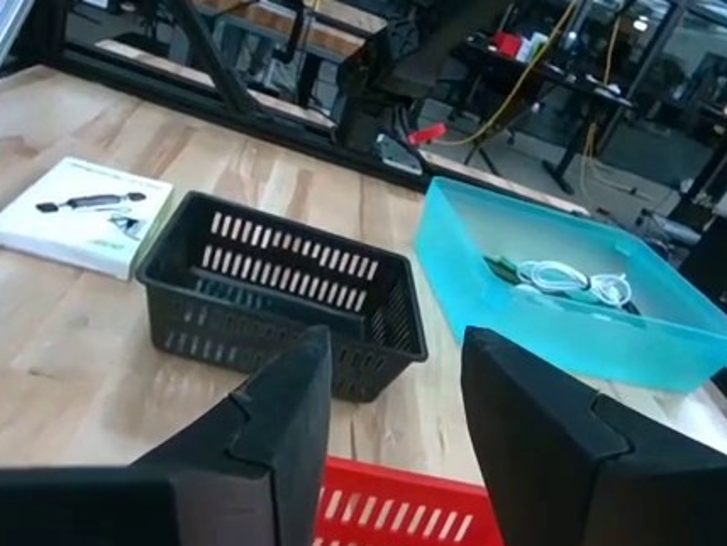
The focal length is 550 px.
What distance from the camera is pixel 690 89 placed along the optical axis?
4238 millimetres

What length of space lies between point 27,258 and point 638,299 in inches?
21.14

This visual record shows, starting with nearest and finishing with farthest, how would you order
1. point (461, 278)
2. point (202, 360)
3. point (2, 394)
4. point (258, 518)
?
point (258, 518)
point (2, 394)
point (202, 360)
point (461, 278)

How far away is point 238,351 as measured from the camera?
0.30 meters

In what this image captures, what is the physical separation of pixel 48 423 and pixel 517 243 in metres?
0.46

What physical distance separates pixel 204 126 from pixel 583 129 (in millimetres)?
4445

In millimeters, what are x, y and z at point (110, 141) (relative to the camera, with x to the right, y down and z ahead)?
(-232, -121, 499)

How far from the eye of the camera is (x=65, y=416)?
251 millimetres

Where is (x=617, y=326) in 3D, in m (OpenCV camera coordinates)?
(0.191, 0.040, 0.417)

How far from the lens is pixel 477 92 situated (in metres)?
4.39

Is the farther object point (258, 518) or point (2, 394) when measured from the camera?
point (2, 394)

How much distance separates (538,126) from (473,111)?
0.58 m

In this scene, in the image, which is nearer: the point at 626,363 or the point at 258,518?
the point at 258,518

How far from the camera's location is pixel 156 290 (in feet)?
0.88

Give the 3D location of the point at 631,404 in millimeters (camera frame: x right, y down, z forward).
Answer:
(210, 103, 436)

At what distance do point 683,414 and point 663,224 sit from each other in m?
3.91

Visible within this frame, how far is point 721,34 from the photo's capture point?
13.904 ft

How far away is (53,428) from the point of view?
24.4cm

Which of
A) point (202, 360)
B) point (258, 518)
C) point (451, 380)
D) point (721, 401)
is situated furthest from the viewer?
point (721, 401)

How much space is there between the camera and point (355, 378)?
12.16 inches

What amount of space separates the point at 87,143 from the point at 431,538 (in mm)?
432

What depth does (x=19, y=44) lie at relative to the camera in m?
0.56
